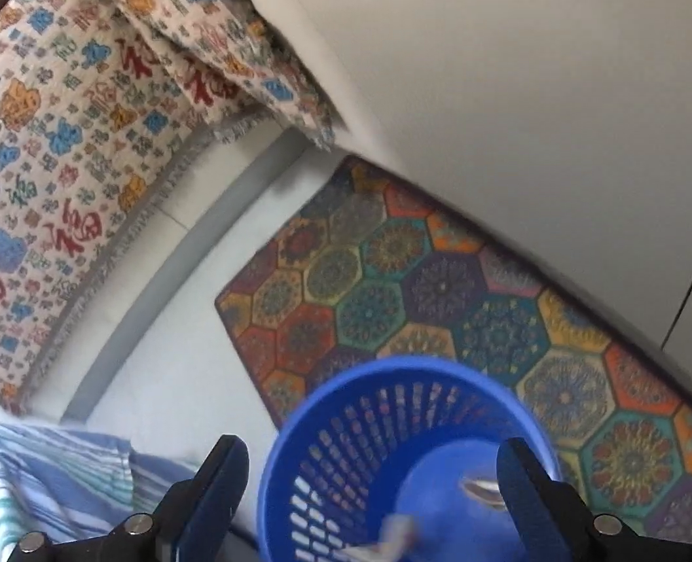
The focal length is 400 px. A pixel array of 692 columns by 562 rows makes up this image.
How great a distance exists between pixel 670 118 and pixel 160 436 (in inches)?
37.23

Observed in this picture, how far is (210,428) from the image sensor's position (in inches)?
27.72

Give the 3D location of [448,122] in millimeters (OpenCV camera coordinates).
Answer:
(98, -159, 368)

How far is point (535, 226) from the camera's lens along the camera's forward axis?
39.4 centimetres

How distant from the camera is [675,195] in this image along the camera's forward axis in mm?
185

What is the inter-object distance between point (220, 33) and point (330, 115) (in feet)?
0.745

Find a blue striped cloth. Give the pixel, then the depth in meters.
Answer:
[45,474], 0.284 meters

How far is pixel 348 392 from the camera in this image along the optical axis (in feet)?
1.113

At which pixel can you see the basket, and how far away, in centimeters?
(320, 493), 36.2 centimeters

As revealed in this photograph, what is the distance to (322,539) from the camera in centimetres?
34.2

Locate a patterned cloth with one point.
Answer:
(12,199)

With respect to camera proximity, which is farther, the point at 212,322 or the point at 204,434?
the point at 212,322

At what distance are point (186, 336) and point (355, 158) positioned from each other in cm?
55.5

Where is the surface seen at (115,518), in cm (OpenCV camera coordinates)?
(-24.9, 23.7, 31.7)

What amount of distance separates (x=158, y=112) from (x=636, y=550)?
872 millimetres

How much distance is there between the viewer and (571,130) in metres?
0.232

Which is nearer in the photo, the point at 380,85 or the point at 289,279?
the point at 380,85

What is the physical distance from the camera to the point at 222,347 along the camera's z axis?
0.790 meters

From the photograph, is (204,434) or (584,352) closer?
(584,352)

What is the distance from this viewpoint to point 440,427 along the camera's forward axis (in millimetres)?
434
